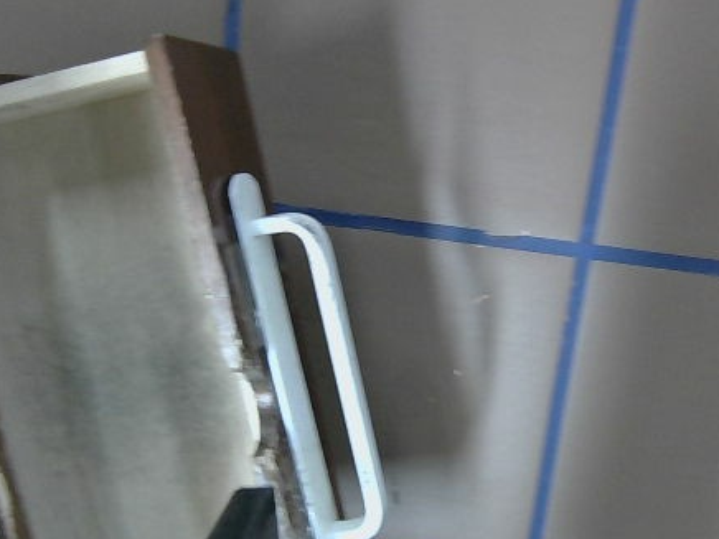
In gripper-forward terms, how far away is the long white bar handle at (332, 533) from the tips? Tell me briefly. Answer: 186 millimeters along the approach axis.
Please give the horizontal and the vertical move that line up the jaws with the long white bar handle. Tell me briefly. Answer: You'd go 73 millimeters left and 107 millimeters down.
